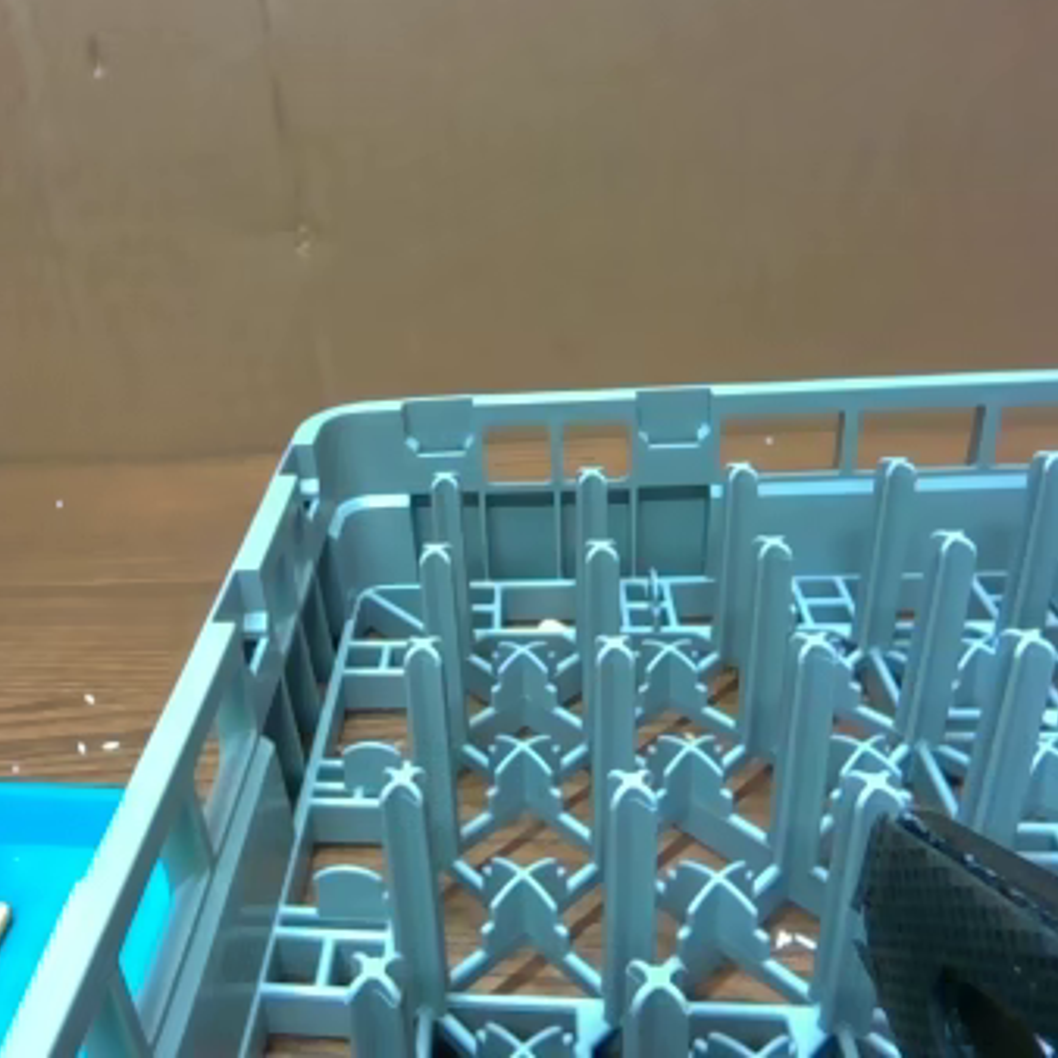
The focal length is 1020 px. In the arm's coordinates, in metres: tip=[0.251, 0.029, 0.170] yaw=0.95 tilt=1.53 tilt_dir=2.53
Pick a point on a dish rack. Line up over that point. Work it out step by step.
Dish rack: at (649, 430)
Spot straight below the gripper: below the image
Gap right in the image ≈ 0.094 m
Gap up in the image ≈ 0.308 m
Image right, in the arm's axes = (cos(yaw), sin(yaw)) = (cos(0.95), sin(0.95)) = (0.582, 0.813)
Image up, in the arm's axes = (-sin(yaw), cos(yaw)) = (-0.813, 0.582)
Move = gap right × image right + gap up × image up = 0.094 × (0.582, 0.813) + 0.308 × (-0.813, 0.582) = (-0.196, 0.256) m
New position = tip + move = (0.251, 0.029) + (-0.196, 0.256) = (0.055, 0.285) m
Length of the move = √((-0.196)² + 0.256²) = 0.322 m
Lined up before moving (within 0.02 m)? 0.322 ≥ 0.02, so no
